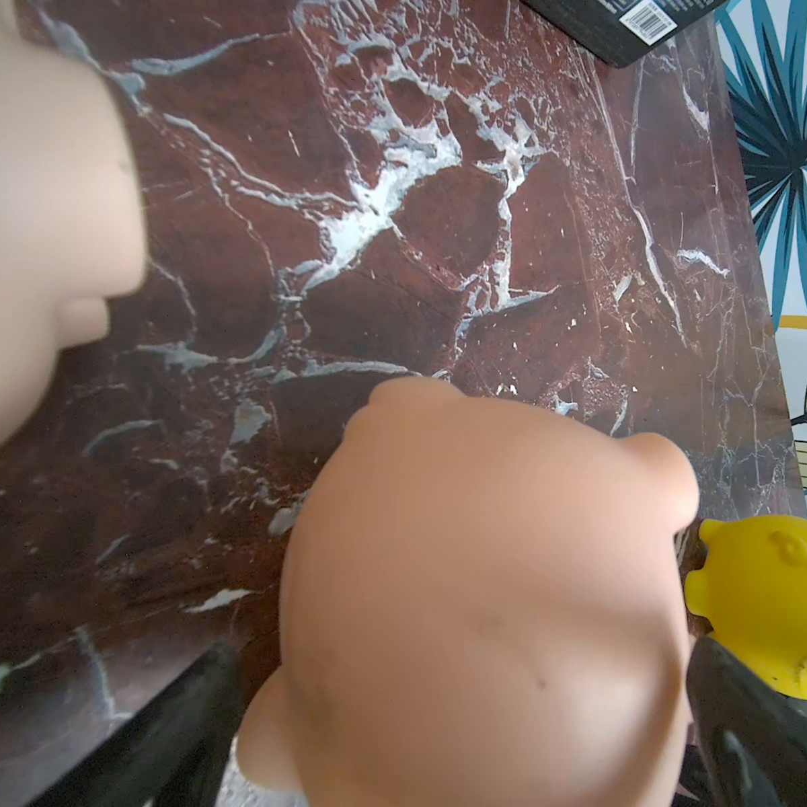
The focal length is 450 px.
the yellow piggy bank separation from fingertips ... 27.9 centimeters
